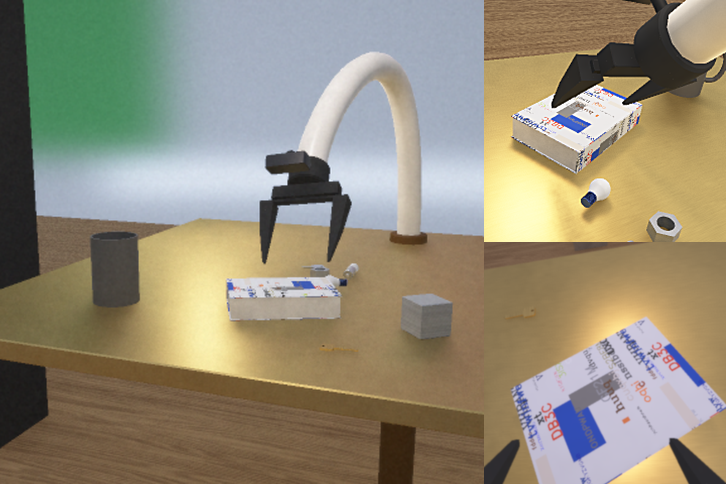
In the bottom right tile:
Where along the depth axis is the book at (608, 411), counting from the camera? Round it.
Roughly 18 centimetres.
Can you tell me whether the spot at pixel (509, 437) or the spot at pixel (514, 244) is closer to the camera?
It's the spot at pixel (509, 437).
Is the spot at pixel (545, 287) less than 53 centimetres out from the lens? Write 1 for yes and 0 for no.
1
